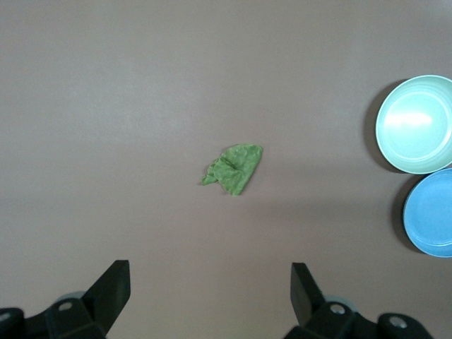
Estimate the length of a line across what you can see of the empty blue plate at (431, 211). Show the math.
Actual span ~ 17.2 cm
Edges: (427, 176), (427, 253)
Apparent span = 253 - 176 = 77 px
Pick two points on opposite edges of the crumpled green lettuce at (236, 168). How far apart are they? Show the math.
Actual span ~ 8.0 cm
Edges: (217, 158), (251, 176)
Apparent span = sqrt((251 - 217)**2 + (176 - 158)**2) = 38 px
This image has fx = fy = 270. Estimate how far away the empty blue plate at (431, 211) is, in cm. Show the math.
Depth = focal length * actual span / apparent span = 270 * 17.2 / 77 = 60.3 cm
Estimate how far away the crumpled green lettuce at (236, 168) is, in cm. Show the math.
Depth = focal length * actual span / apparent span = 270 * 8.0 / 38 = 56.8 cm
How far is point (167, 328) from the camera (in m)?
0.640
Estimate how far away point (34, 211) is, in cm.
60.0
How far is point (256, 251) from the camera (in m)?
0.614
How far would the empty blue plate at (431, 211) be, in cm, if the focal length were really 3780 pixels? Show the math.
Depth = focal length * actual span / apparent span = 3780 * 17.2 / 77 = 844.4 cm
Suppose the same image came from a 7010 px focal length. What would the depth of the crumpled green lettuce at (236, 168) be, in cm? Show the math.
Depth = focal length * actual span / apparent span = 7010 * 8.0 / 38 = 1475.8 cm
